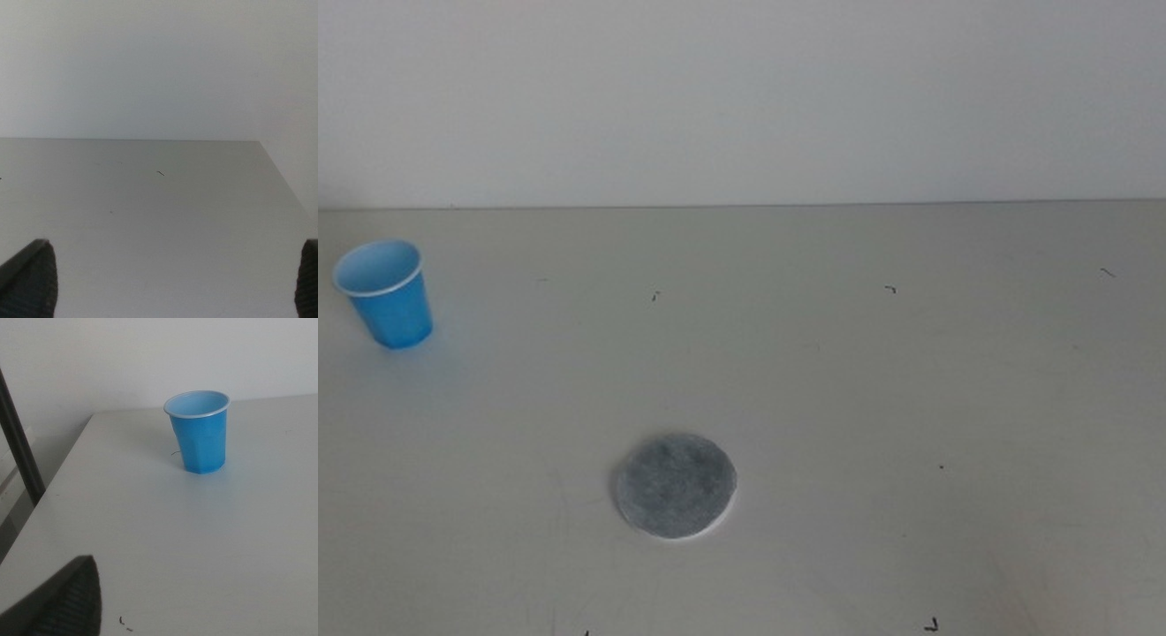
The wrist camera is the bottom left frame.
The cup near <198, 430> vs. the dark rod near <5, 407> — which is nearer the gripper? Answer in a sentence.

If you compare the cup near <198, 430> and the dark rod near <5, 407>, the one nearest the gripper jaws is the cup.

